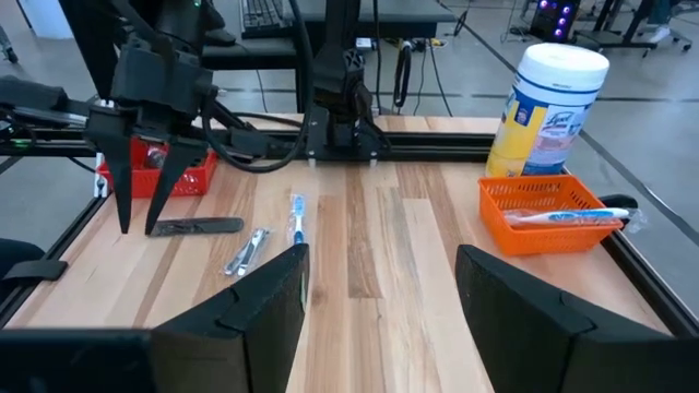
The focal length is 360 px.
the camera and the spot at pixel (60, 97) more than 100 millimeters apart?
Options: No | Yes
Yes
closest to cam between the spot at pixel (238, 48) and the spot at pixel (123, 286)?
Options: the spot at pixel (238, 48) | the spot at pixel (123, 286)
the spot at pixel (123, 286)
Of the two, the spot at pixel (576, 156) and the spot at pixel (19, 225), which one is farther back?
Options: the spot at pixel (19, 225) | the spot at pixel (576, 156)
the spot at pixel (576, 156)
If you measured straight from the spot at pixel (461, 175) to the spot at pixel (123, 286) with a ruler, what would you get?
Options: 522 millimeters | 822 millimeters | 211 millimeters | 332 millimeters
522 millimeters
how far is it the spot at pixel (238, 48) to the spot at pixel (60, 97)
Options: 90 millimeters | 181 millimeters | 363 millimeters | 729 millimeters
729 millimeters
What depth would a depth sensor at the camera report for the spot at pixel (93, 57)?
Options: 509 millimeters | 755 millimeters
509 millimeters
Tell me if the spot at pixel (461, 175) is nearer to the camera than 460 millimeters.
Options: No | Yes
No
